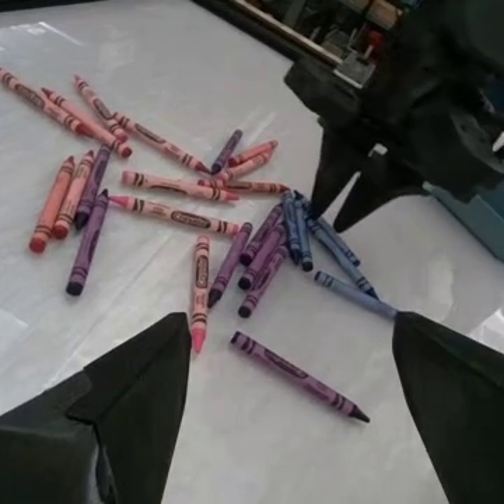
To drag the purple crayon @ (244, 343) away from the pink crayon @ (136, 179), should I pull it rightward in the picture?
yes
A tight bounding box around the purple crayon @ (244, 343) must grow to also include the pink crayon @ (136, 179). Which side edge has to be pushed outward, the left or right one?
left
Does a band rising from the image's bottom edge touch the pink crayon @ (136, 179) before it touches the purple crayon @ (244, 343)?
no
